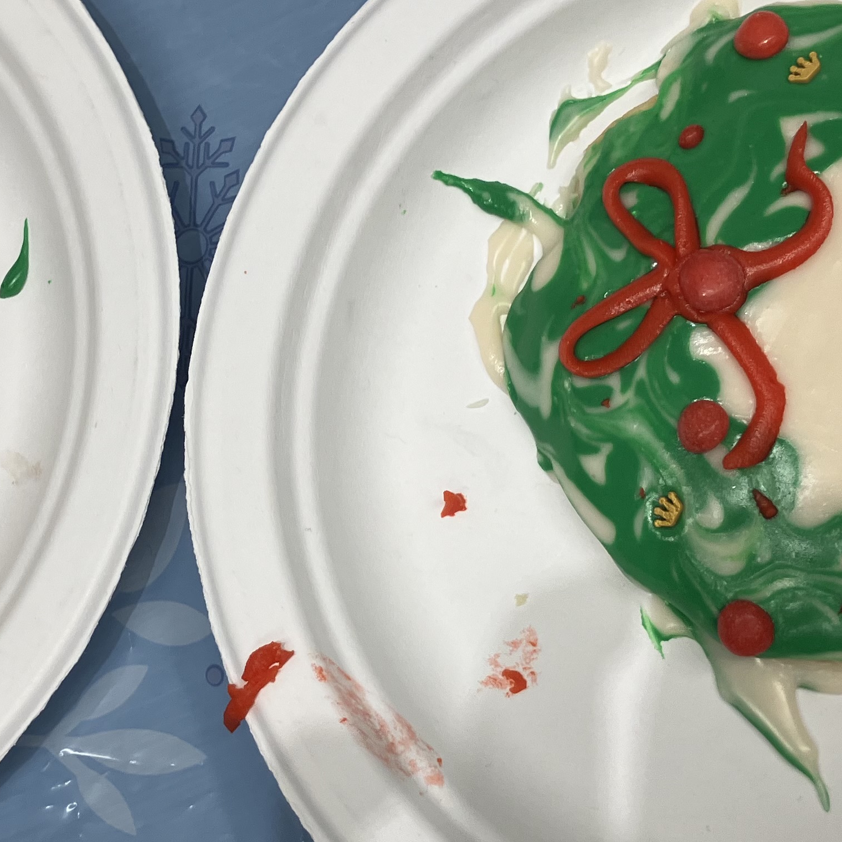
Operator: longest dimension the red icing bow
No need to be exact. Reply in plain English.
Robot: It's about 41 millimetres long.
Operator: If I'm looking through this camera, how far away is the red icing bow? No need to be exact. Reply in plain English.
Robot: About 181 millimetres.
